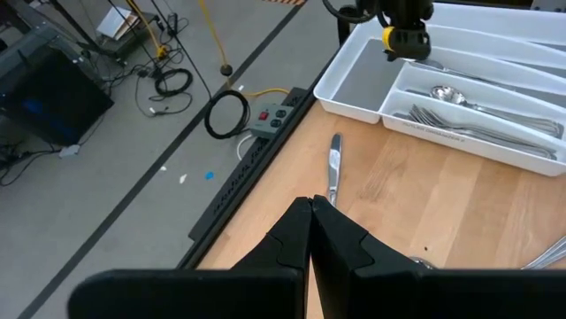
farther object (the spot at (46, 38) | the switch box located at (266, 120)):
the spot at (46, 38)
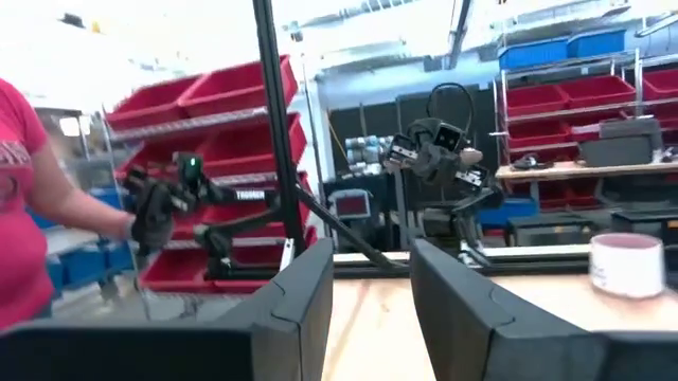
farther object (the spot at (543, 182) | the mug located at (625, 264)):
the spot at (543, 182)
